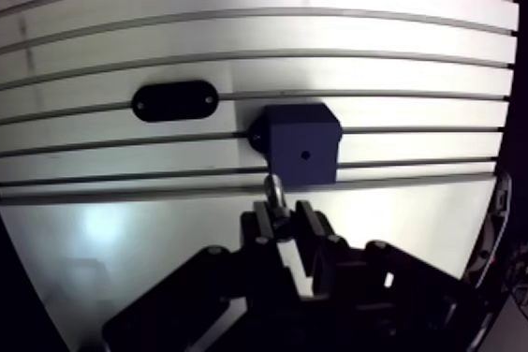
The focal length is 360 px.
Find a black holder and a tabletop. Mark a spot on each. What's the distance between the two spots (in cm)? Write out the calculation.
Black holder: at (175, 101), depth ≈ 40.7 cm
Tabletop: at (104, 225), depth ≈ 50.1 cm
Difference across the image ≈ 19.4 cm
Depth difference = 50.1 - 40.7 = 9.4 cm
Straight-line distance = √(difference across the image² + depth difference²) = √(19.4² + 9.4²) = 21.6 cm
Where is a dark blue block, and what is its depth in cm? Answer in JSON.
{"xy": [300, 154], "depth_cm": 37.7}
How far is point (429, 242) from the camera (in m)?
0.506
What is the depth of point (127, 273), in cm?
54.7
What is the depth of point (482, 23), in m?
0.350
